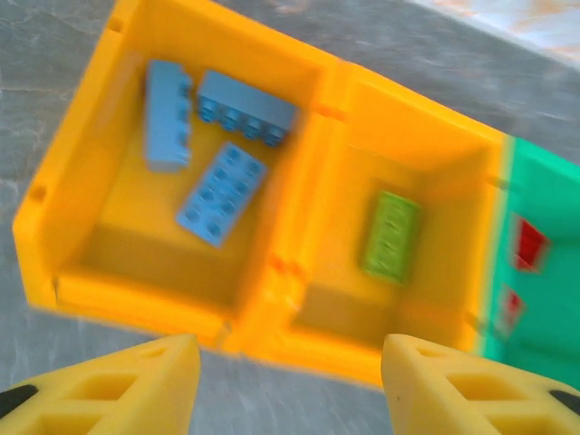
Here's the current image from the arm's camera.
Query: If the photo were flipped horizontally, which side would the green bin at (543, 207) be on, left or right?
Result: left
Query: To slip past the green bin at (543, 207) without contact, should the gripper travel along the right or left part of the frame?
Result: left
